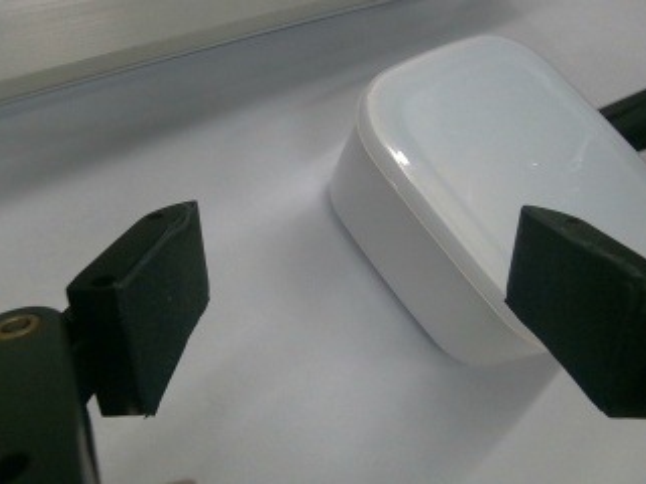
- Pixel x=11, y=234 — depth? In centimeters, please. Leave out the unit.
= 16.0
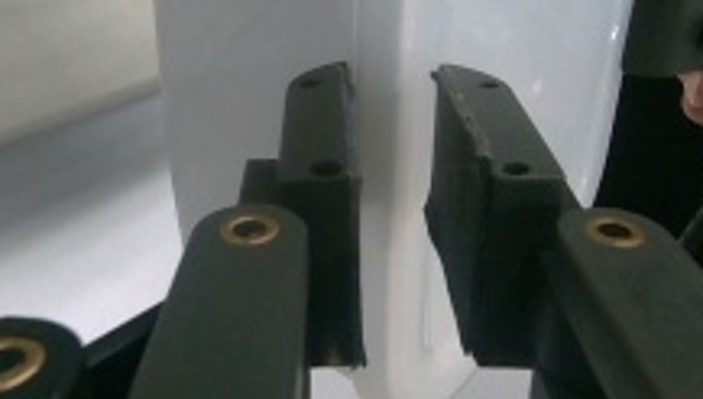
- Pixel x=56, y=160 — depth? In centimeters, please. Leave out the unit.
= 34.0
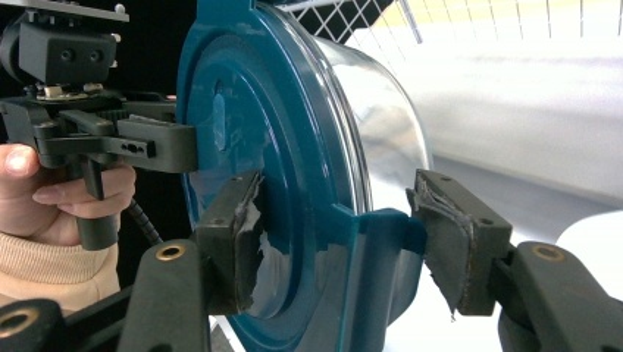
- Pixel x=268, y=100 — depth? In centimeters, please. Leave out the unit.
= 9.4
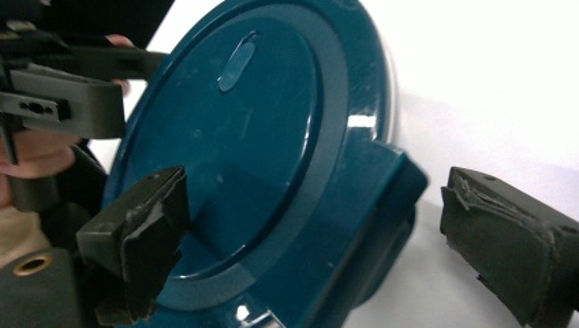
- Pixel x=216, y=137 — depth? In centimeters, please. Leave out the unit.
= 10.9
